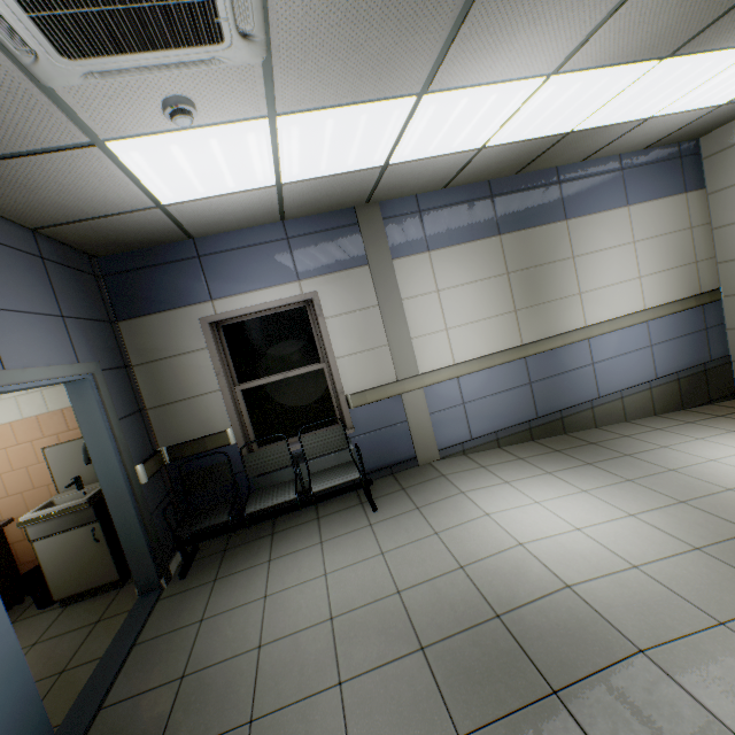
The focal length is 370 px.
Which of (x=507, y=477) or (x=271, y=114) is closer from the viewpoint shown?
(x=271, y=114)

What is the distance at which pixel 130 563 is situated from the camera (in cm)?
334

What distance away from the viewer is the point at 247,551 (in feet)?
12.2

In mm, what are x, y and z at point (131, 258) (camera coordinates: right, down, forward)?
(-2544, -1170, 3961)

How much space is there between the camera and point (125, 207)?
294 cm

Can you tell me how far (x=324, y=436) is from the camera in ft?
14.0

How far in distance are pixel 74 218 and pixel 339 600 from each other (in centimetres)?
360

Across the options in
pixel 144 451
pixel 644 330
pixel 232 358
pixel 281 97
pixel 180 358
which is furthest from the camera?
pixel 644 330

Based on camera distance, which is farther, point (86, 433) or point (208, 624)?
point (86, 433)

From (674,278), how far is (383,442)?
486cm

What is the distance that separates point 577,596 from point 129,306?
4713 millimetres

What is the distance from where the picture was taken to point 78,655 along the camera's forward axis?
284 cm

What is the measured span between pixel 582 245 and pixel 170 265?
205 inches

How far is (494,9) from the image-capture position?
1870 millimetres

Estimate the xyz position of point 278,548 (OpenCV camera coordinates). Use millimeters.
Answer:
(-878, 1785, 3627)

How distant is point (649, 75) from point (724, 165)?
3359 millimetres

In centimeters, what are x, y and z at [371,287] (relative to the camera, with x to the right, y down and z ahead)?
(5, -97, 448)

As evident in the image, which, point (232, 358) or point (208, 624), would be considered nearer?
point (208, 624)

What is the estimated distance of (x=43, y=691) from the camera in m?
2.57

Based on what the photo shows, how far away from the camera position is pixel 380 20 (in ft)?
5.75

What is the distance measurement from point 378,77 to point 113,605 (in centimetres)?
473

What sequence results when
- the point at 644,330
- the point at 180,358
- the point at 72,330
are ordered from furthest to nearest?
the point at 644,330 > the point at 180,358 > the point at 72,330

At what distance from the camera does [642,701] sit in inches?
64.2
